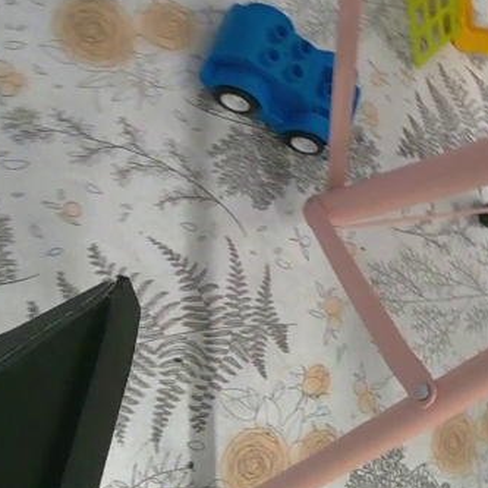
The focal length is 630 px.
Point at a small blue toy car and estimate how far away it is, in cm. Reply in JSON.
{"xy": [267, 74], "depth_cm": 32.9}
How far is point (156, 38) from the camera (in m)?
0.336
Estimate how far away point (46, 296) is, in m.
0.282
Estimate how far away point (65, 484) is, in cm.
10.8
